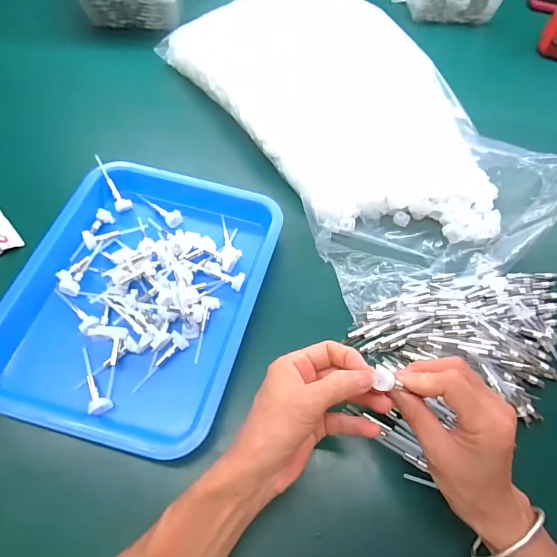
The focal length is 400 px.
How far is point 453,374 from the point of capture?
0.27 m

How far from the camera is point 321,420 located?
30.9 cm

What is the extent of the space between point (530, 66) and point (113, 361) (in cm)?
81.7

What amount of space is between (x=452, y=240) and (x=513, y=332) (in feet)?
0.41

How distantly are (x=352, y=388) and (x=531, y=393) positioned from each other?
0.22 m

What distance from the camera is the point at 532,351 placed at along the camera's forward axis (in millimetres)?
387

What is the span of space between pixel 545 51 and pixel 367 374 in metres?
0.68

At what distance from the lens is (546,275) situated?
440 mm

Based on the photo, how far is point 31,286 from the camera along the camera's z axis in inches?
16.07

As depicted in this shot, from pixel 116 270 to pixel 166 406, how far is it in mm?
146

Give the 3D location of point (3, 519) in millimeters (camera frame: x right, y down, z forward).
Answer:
(-229, 201, 337)

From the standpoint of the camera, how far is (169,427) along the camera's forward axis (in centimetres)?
36.7

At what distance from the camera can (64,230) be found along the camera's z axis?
0.44 metres

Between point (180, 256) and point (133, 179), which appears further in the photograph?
point (133, 179)

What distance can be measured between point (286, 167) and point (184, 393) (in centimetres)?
28.4

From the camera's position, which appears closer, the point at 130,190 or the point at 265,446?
the point at 265,446

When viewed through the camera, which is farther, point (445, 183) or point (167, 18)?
point (167, 18)

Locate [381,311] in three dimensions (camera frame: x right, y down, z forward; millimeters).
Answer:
(107, 34, 409)

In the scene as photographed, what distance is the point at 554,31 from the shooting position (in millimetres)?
630

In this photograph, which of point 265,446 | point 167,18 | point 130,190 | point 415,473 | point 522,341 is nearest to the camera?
point 265,446

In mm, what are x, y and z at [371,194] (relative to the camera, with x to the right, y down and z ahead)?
(111, -98, 478)

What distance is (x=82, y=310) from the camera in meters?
0.41

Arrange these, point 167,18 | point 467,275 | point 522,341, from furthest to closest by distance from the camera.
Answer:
1. point 167,18
2. point 467,275
3. point 522,341
